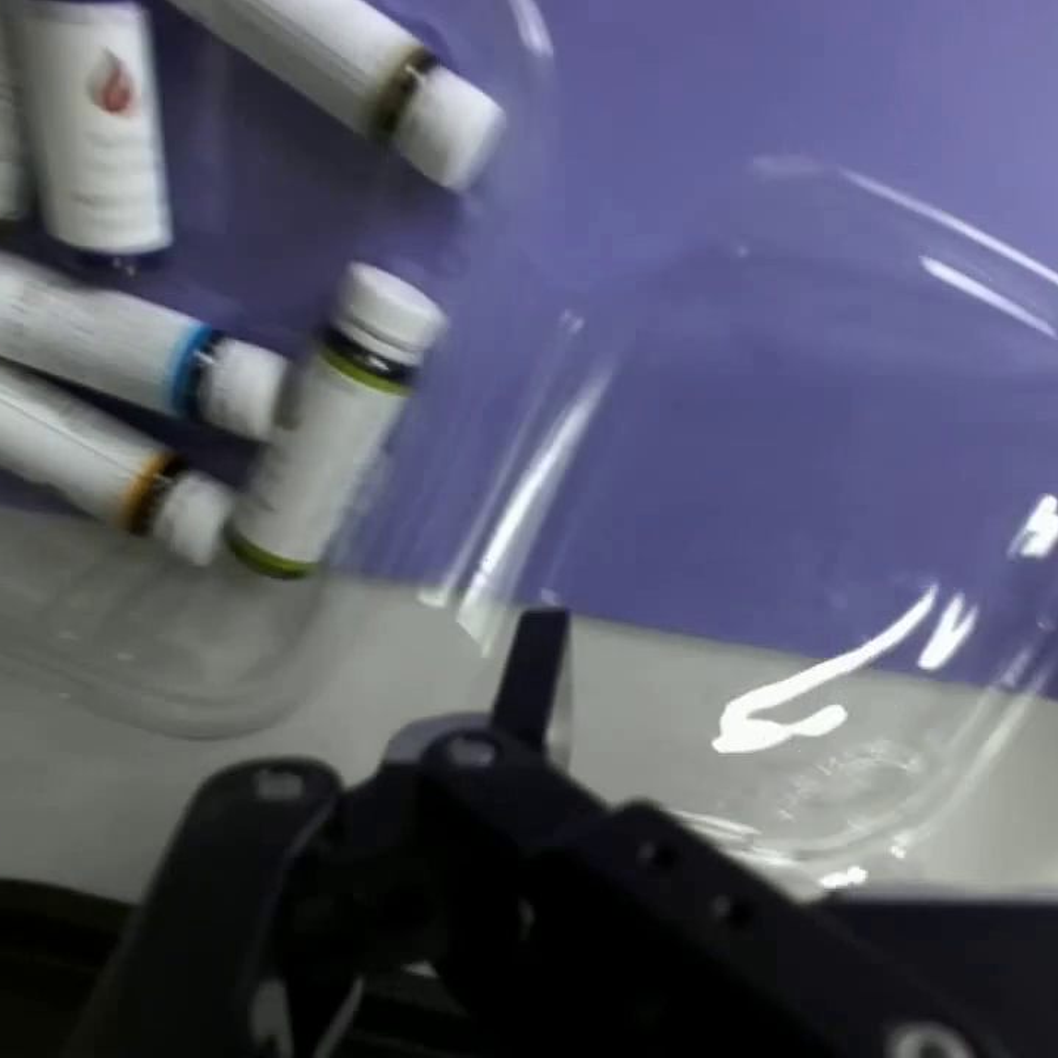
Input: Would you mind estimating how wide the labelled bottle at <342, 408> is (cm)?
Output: 2.5cm
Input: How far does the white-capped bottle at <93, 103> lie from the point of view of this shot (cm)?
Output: 22.4cm
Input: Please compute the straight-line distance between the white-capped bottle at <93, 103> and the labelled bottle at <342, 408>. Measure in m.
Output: 0.079m
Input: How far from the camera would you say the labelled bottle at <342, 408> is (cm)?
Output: 25.5cm
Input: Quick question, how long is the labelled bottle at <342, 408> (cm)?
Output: 8.1cm
